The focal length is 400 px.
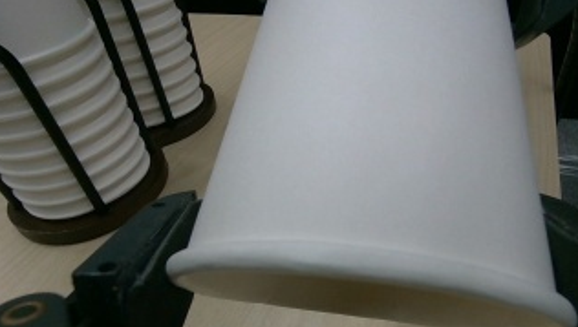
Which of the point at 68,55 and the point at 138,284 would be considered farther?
the point at 68,55

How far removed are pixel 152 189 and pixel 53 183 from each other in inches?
2.25

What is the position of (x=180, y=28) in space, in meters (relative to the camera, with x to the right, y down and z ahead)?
(-0.084, -0.105, 0.321)

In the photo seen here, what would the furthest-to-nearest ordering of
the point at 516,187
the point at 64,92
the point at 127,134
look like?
the point at 127,134
the point at 64,92
the point at 516,187

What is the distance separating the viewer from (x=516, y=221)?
5.8cm

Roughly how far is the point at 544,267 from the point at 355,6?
0.056 metres

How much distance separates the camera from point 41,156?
0.230 m

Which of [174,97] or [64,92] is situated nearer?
[64,92]

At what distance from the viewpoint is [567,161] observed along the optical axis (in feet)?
3.360

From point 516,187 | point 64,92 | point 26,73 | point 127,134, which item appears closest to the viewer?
point 516,187

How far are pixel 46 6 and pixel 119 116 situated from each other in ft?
0.227

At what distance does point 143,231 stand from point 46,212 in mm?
214

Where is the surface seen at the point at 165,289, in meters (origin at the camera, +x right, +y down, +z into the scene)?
(-0.023, 0.024, 0.077)

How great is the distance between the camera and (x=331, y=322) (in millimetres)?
191

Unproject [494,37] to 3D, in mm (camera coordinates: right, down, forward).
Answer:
(42, -26, 79)

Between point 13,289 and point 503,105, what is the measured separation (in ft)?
0.887

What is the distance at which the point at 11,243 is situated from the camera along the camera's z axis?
266mm

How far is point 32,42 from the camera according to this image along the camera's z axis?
0.207m

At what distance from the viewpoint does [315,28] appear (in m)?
0.077

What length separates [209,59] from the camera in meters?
0.460

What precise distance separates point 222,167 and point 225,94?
1.078 ft

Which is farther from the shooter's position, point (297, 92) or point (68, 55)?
point (68, 55)

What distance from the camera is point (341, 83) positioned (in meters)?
0.066
